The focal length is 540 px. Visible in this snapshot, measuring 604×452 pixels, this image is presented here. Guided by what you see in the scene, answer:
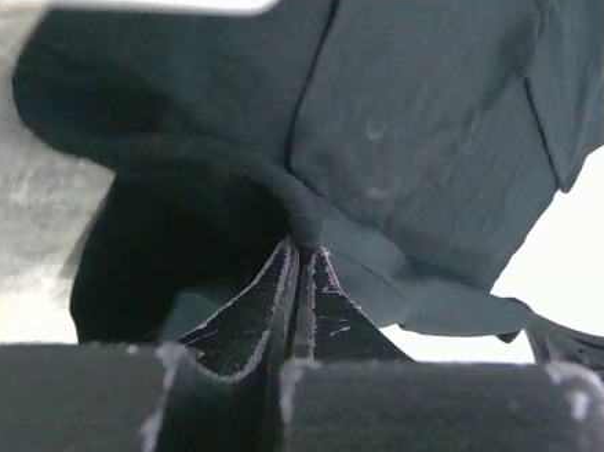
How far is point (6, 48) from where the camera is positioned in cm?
14.8

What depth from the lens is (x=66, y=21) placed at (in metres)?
0.155

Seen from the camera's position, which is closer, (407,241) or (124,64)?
(124,64)

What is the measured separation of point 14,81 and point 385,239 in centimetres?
25.3

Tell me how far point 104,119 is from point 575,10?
38.3 centimetres

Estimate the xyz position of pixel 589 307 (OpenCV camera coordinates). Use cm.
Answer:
(44.7, 12.8, 82.4)

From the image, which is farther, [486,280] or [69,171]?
[486,280]

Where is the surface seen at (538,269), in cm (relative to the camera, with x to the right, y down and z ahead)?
(38.7, 7.1, 86.8)

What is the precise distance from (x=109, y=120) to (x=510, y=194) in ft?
1.576

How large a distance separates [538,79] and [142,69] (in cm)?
35.4

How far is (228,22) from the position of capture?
192 mm

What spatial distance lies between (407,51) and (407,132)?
0.056 metres

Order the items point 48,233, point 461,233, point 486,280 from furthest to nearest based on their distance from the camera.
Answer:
point 486,280, point 461,233, point 48,233

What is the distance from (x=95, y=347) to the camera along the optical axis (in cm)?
3.5

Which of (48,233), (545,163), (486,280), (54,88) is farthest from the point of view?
(486,280)

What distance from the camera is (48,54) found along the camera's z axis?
15.8 cm

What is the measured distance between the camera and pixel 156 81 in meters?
0.187

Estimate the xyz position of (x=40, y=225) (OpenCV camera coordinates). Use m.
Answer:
(-0.090, 0.000, 0.189)

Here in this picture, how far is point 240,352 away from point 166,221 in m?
0.142

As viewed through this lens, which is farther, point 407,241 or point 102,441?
point 407,241

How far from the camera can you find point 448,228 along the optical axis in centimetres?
47.7

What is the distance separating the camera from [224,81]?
207mm

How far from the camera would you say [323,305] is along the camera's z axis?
0.322 ft
